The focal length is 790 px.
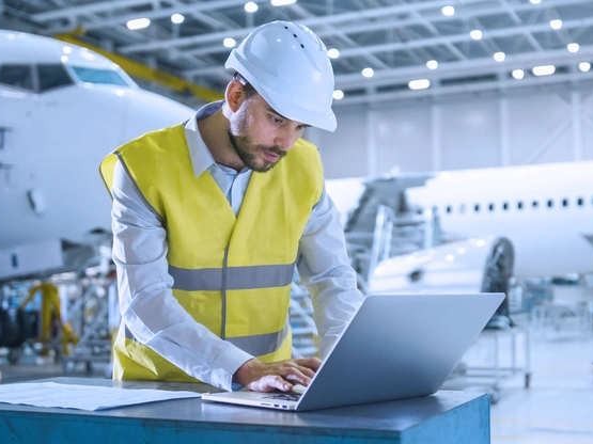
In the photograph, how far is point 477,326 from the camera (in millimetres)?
1956

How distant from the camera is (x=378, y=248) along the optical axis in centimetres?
1423

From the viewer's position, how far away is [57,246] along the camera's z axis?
932cm

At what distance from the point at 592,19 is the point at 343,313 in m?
19.7

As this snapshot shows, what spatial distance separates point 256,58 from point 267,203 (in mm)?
522

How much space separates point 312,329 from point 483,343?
8345mm

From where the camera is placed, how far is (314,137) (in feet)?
98.3

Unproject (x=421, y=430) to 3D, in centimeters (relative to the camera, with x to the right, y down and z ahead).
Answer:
(24, 39, 149)

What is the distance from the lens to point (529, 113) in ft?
87.8

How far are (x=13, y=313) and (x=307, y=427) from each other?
11.9 meters

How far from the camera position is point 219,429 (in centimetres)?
153

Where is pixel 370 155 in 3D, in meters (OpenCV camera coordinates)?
(2.67, -2.42, 28.72)

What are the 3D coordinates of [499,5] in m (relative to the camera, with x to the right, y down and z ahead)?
(5.09, -5.42, 19.70)

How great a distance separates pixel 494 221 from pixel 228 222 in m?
15.1

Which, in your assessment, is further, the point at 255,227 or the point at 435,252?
the point at 435,252

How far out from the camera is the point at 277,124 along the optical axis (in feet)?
7.64

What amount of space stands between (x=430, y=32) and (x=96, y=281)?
584 inches

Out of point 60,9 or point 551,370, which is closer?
point 551,370

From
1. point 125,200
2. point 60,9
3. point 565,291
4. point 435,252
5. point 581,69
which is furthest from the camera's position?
point 581,69

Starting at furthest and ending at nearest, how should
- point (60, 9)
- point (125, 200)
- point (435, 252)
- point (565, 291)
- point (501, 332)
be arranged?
1. point (60, 9)
2. point (565, 291)
3. point (435, 252)
4. point (501, 332)
5. point (125, 200)

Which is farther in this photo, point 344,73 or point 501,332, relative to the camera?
point 344,73

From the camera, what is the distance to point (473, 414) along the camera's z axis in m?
1.82

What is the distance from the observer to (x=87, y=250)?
10155 millimetres
